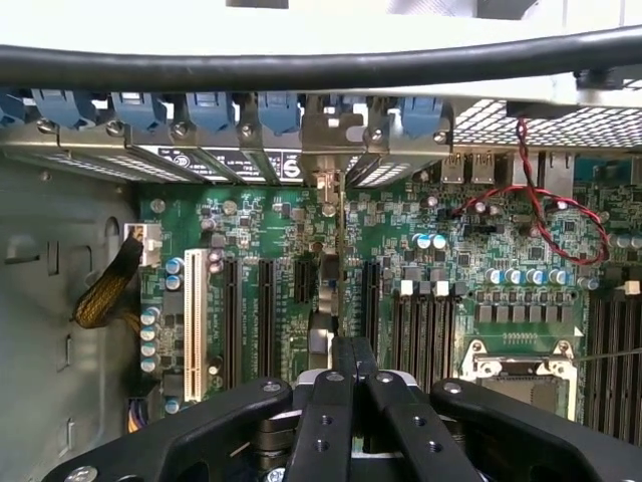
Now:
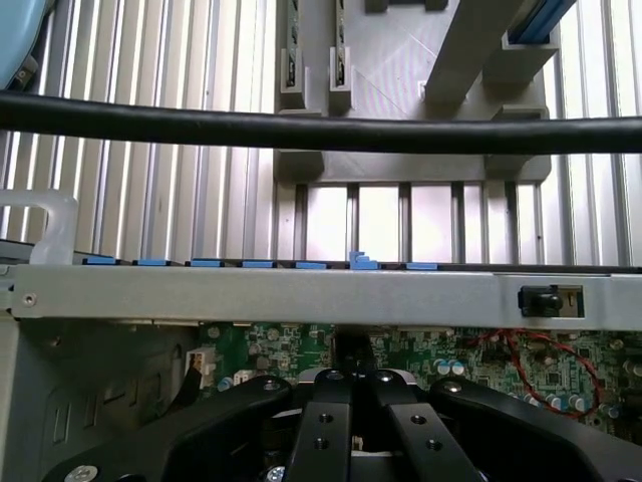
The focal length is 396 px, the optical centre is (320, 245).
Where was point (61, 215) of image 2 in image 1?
out of view
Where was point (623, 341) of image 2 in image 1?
[609, 213]
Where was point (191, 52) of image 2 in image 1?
out of view
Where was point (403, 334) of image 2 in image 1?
[380, 207]
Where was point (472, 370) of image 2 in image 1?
[453, 245]
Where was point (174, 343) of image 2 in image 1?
[107, 214]
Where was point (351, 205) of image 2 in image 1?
hidden
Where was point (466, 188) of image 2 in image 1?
hidden
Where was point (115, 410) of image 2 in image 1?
[27, 276]
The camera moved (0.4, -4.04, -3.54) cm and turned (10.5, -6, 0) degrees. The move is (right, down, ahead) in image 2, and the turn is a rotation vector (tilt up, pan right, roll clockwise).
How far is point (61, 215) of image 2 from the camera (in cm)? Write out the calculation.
In image 1: out of view, so can't triangulate
Depth ≈ 16.5 cm
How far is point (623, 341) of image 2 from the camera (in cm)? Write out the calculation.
In image 1: (609, 213)
Lens distortion: small
Corrected for the turn = (609, 213) rotated by (-10.5, 6, 0) degrees = (679, 286)
Disparity in x = 679 - 623 = 56 px
Pixels from centre = 679 - 320 = 359 px
Depth = (focal length * move right - pixels from centre * move ahead) / disparity = (396 * 0.4 - 359 * (-3.54)) / 56 = (158.4 - (-1270.86)) / 56 = 1429.26 / 56 = 25.5 cm
